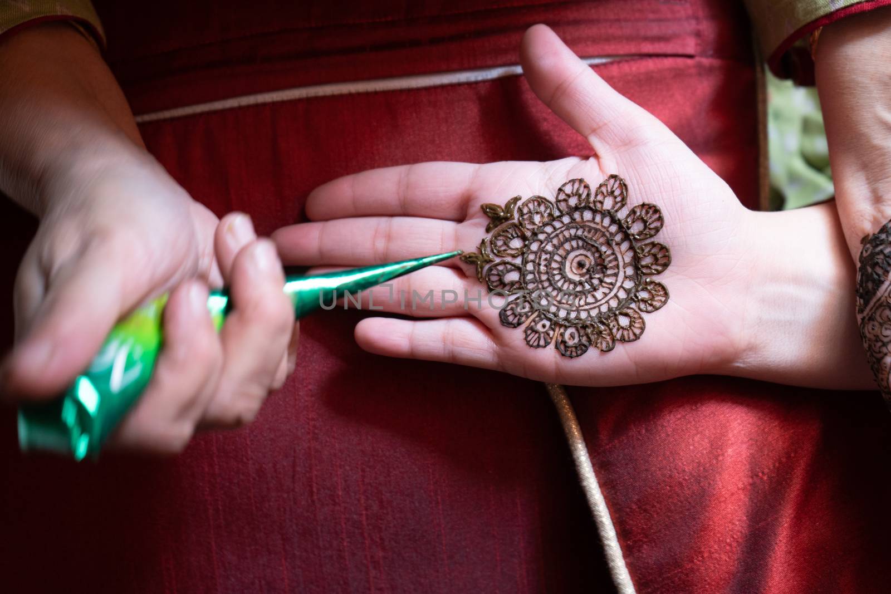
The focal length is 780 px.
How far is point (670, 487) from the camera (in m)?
0.34
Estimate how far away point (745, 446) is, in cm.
34.7
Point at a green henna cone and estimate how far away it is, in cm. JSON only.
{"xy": [143, 347], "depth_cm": 24.7}
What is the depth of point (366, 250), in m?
0.35
